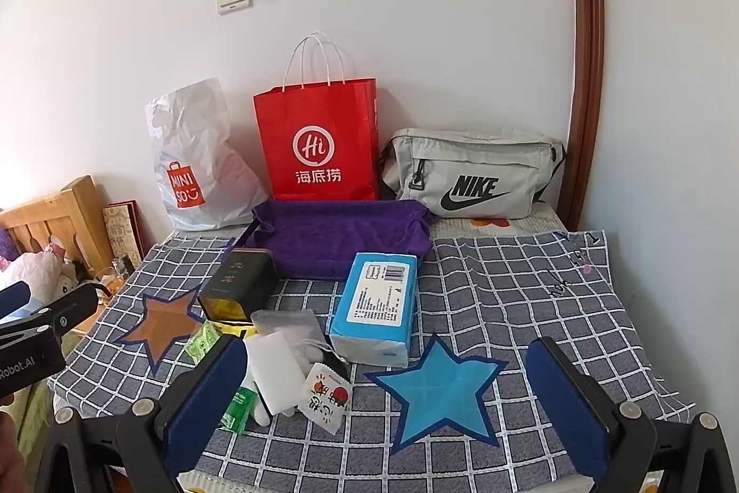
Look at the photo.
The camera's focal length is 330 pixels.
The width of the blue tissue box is 9.2 centimetres.
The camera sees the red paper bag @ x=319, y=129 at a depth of 60.3 centimetres.
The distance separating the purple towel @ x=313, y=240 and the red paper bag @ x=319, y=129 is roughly 21.5 centimetres.
